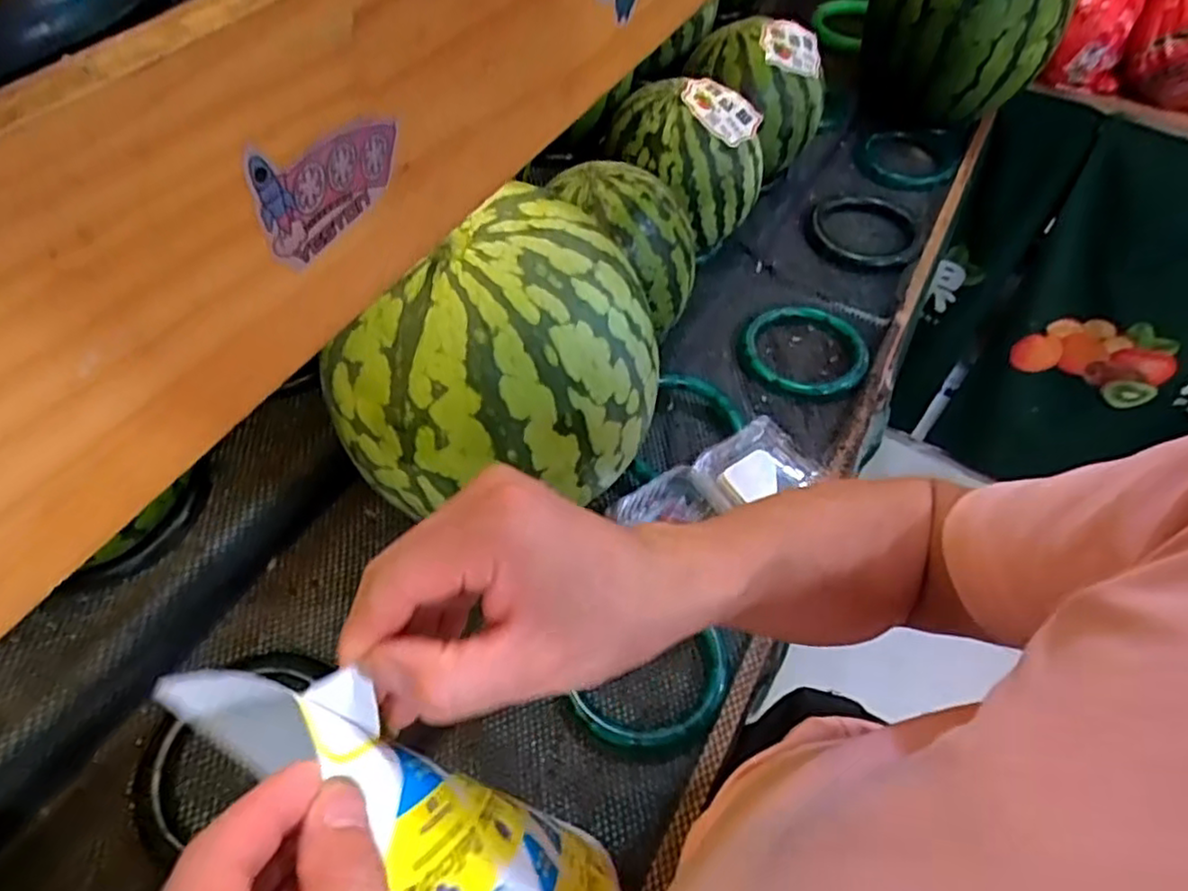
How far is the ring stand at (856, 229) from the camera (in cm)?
91.9
